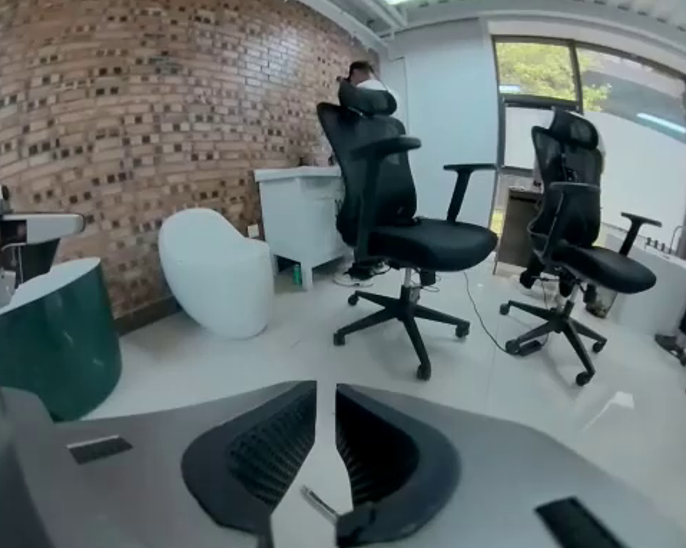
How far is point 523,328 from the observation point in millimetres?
1052

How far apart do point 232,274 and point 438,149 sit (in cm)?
258.4

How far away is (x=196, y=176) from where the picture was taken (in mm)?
1111

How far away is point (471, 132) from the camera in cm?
195.3

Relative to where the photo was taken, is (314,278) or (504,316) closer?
(504,316)

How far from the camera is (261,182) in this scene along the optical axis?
142.9cm

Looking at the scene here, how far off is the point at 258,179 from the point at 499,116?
8.420ft

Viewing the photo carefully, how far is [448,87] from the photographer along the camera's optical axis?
1.871m

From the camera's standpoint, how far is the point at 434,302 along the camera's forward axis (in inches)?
52.97

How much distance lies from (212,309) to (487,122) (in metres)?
2.955

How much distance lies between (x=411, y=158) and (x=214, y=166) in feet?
7.406

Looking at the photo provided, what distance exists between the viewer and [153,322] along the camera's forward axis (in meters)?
1.033

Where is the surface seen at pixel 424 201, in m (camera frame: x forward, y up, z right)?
(2.586, 0.922, 1.035)

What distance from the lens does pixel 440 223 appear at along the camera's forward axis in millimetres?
904

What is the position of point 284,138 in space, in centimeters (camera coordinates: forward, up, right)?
(151.7, 108.4, -45.5)

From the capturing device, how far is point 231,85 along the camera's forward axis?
1.058 metres

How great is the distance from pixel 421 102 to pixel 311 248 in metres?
2.305

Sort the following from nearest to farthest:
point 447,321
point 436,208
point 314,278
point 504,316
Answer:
point 447,321
point 504,316
point 314,278
point 436,208

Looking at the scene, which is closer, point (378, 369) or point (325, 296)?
point (378, 369)

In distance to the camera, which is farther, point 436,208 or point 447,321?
point 436,208

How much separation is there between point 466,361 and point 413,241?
2.137 feet

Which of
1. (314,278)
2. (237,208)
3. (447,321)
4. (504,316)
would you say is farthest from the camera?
(314,278)

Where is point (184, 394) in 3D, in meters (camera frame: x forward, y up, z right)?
(0.633, -0.457, -0.595)
